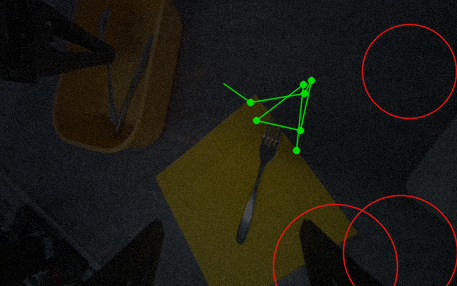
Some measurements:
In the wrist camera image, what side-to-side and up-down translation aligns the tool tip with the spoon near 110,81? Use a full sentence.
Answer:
Centering the claw on the spoon near 110,81 means moving it 8.6 inches to the left and 1.6 inches up.
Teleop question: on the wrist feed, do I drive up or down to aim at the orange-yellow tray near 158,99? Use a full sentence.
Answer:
In my own camera frame, to point at the orange-yellow tray near 158,99 I have to go up.
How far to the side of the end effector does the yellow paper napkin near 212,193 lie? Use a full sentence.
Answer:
With respect to the gripper tips, the lateral displacement of the yellow paper napkin near 212,193 is 0.9 inches to the left.
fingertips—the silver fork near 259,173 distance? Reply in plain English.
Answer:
Distance from the fingertips to the silver fork near 259,173: 5.1 inches.
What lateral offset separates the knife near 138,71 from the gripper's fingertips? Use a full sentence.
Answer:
The horizontal offset in the image from the tool tip to the knife near 138,71 is 6.3 inches to the left.
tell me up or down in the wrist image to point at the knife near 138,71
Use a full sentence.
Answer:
Pointing the TCP at the knife near 138,71 means moving it in the image up.
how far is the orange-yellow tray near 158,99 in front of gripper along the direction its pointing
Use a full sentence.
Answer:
Only counting the approach direction, the orange-yellow tray near 158,99 is forward of the fingertip plane by 6.6 inches.
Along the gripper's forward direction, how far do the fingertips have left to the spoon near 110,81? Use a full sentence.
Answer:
The approach depth from the fingertips to the spoon near 110,81 is about 9.8 inches.
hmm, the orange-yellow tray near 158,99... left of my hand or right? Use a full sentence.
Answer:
To grasp the orange-yellow tray near 158,99, the jaws have to slide left.
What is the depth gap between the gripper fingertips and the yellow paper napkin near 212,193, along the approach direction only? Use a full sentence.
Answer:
The along-axis distance from the fingertips to the yellow paper napkin near 212,193 works out to 4.5 inches.
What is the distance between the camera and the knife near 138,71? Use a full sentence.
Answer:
In this image, the depth of the knife near 138,71 is roughly 11.1 inches.
